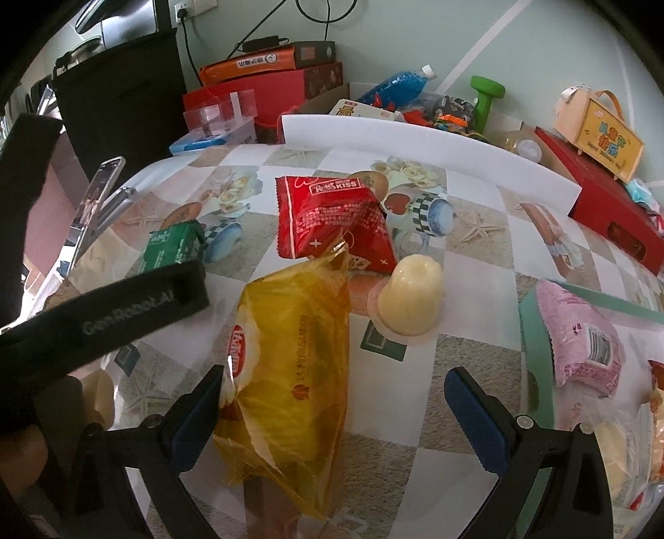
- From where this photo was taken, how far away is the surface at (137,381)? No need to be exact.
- 12 cm
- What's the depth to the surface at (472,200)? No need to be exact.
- 20 cm
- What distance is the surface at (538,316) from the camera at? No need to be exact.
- 12 cm
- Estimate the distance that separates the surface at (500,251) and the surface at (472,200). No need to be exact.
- 6 cm
